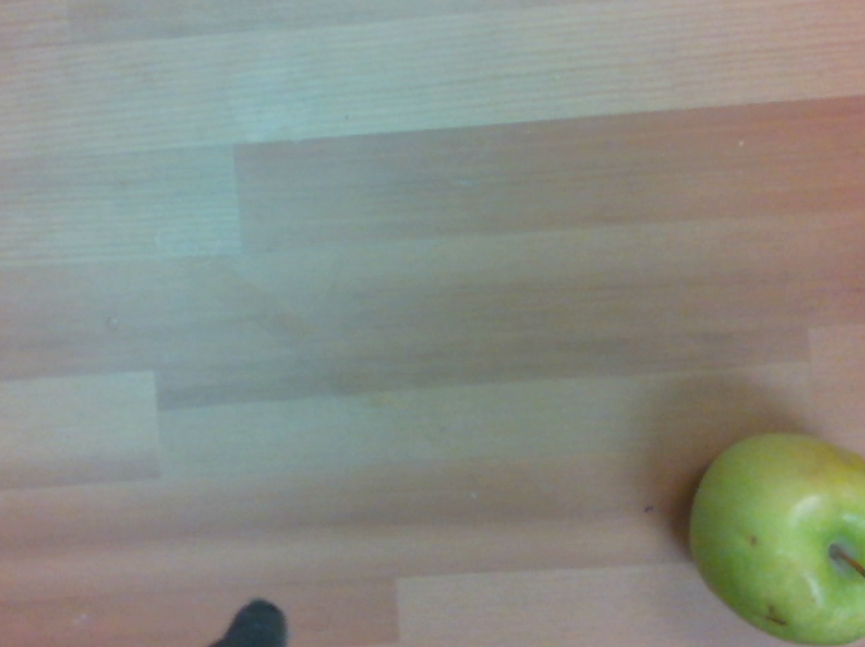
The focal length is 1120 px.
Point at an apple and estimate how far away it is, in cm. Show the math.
Position in the image: (801, 533)
Edge pixels: (768, 631), (837, 448)
Apparent size = √((837 - 768)² + (631 - 448)²) = 196 px
True size ≈ 6.3 cm
Distance = focal length · true size / apparent size = 1120 · 6.3 / 196 = 36.0 cm
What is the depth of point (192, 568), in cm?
40.7
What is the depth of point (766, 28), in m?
0.402
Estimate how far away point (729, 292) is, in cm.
40.6
